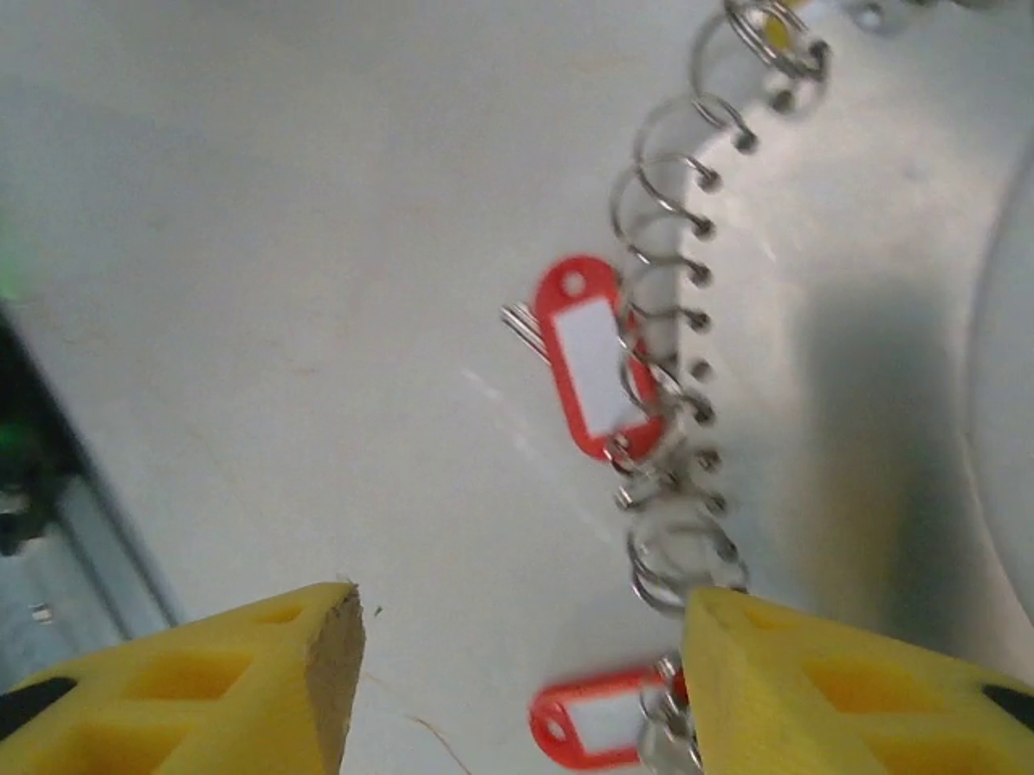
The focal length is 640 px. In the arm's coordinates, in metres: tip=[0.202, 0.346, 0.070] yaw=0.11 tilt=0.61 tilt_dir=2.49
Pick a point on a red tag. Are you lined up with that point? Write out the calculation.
Red tag: at (575, 297)
Going straight down, the gripper lands at: (638, 520)
Error right in the image ≈ -0.015 m
Error up in the image ≈ 0.051 m
Image right, in the arm's axes = (cos(yaw), sin(yaw)) = (cos(0.11), sin(0.11)) = (0.994, 0.110)
Image up, in the arm's axes = (-sin(yaw), cos(yaw)) = (-0.110, 0.994)
Move = error right × image right + error up × image up = -0.015 × (0.994, 0.110) + 0.051 × (-0.110, 0.994) = (-0.021, 0.049) m
Goal = tip + move = (0.202, 0.346) + (-0.021, 0.049) = (0.181, 0.395) m
Distance to move = √((-0.021)² + 0.049²) = 0.053 m
Lined up (within 0.02 m)? 0.053 ≥ 0.02, so no
